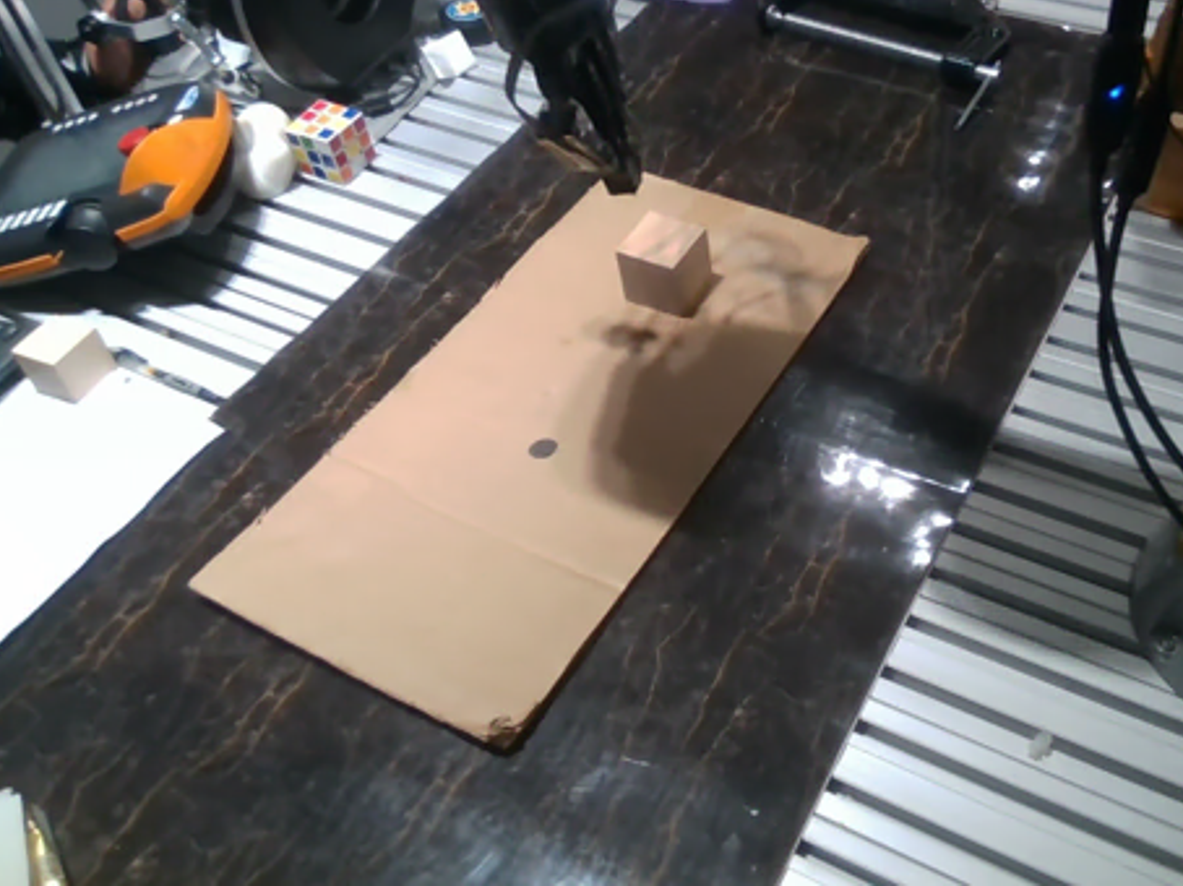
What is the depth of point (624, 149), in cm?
82.8
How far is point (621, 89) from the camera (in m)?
0.817
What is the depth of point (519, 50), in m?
0.725
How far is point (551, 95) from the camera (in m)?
0.740
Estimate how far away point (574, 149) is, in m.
0.762
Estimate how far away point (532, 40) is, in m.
0.717
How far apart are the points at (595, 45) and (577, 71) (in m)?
0.028
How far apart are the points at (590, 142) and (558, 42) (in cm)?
6.5
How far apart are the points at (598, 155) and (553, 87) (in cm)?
5.3
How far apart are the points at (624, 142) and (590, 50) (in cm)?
7.2
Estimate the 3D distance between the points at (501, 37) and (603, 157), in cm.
9.8
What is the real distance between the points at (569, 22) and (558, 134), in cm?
6.6
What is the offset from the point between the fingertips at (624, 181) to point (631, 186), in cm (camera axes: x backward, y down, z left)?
1.3, 0.6, -0.7
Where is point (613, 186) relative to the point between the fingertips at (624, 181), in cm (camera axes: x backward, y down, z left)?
1.9, 0.7, 0.5
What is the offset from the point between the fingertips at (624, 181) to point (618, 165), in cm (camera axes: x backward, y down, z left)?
2.6, -0.6, 0.0
